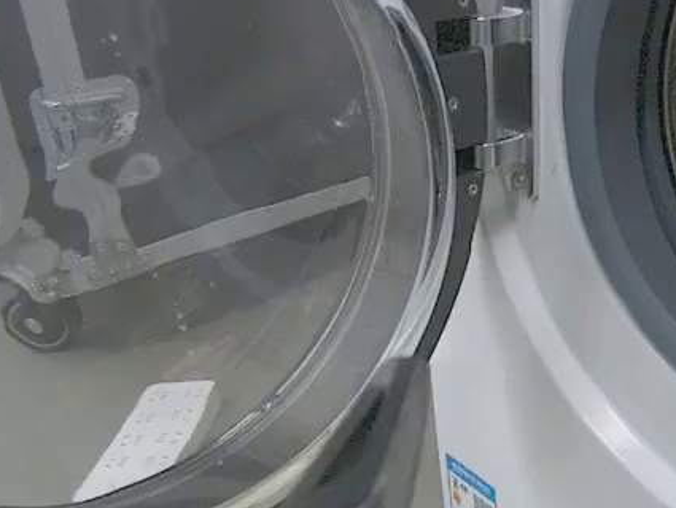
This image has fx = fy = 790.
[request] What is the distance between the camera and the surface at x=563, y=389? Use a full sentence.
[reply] The depth of the surface at x=563, y=389 is 51.4 cm.
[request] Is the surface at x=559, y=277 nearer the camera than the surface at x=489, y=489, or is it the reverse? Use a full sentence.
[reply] Of the two, the surface at x=559, y=277 and the surface at x=489, y=489, the one nearest the camera is the surface at x=559, y=277.
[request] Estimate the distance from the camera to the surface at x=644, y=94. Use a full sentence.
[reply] The surface at x=644, y=94 is at a depth of 46.1 cm.
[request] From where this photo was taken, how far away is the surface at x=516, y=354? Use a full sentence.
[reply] In this image, the depth of the surface at x=516, y=354 is roughly 54.9 cm.
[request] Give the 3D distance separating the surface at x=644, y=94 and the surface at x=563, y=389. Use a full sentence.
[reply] The segment joining the surface at x=644, y=94 and the surface at x=563, y=389 has a length of 20.2 cm.
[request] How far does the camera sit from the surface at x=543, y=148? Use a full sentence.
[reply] Seen from the camera, the surface at x=543, y=148 lies at a depth of 48.9 cm.
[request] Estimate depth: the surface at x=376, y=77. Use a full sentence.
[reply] As far as I can tell, the surface at x=376, y=77 is 45.0 cm from the camera.
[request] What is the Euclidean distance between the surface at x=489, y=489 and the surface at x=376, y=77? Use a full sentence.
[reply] The real-world distance between the surface at x=489, y=489 and the surface at x=376, y=77 is approximately 36.8 cm.
